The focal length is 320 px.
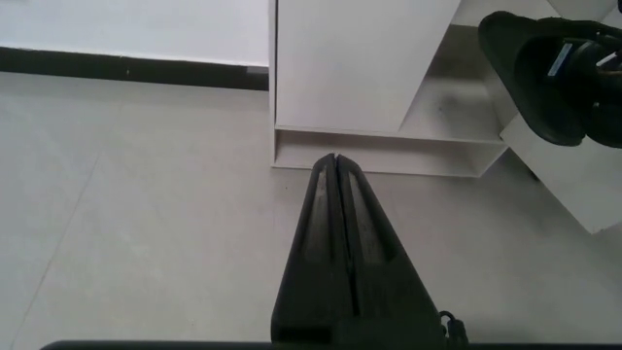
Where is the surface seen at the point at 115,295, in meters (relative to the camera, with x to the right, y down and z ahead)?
(-0.293, 0.176, 0.478)

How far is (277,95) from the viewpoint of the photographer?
476mm

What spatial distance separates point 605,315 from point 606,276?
8.0cm

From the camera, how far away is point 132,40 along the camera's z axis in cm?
64.7

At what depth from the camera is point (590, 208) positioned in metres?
0.462

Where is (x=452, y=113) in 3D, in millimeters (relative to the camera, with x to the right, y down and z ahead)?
(272, -125, 596)

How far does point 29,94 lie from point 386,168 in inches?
30.20

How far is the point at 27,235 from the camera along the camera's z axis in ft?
1.686

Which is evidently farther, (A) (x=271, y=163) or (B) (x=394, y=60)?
(A) (x=271, y=163)

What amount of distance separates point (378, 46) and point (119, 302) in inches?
20.63

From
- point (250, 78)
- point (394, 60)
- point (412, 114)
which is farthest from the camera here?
point (250, 78)

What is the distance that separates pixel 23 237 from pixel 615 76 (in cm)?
78.4

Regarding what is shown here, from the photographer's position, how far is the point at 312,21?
0.387 metres

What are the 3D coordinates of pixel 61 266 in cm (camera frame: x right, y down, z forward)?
(-38.5, 13.7, 49.2)

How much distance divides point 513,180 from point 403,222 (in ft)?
0.946

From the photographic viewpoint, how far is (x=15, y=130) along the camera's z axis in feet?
2.040

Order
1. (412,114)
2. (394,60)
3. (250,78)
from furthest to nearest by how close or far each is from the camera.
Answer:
(250,78) > (412,114) > (394,60)

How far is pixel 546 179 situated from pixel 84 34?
90.0cm

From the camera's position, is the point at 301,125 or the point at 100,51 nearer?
the point at 301,125

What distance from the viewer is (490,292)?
54.7 cm

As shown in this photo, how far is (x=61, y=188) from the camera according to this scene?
0.565m

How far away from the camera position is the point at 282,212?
585 mm

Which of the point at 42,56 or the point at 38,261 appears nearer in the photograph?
the point at 38,261
